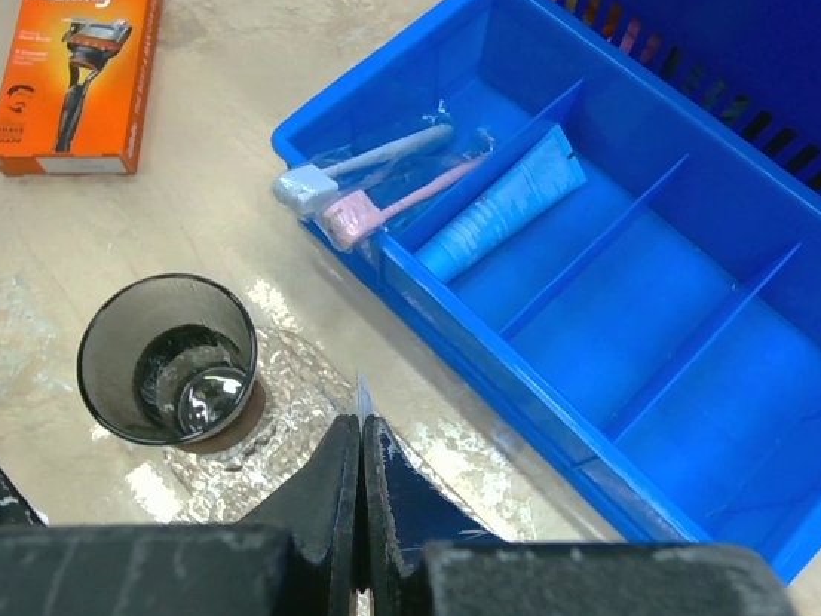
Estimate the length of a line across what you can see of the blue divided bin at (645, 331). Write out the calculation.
True span ≈ 20.5 cm
Opposite edges: (488, 401), (742, 140)
Span in pixels = √((742 − 488)² + (401 − 140)²) = 364 px
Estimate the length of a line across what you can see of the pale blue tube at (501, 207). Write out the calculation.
True span ≈ 3.3 cm
Opposite edges: (487, 191), (520, 227)
Span in pixels = √((520 − 487)² + (227 − 191)²) = 49 px
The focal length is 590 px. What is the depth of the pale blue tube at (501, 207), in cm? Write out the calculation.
Depth = focal length × true span / span in pixels = 590 × 3.3 / 49 = 39.7 cm
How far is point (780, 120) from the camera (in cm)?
32.0
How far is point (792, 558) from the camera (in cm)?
26.1
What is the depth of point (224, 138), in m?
0.435
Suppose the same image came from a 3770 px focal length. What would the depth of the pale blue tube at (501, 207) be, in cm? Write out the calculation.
Depth = focal length × true span / span in pixels = 3770 × 3.3 / 49 = 253.9 cm
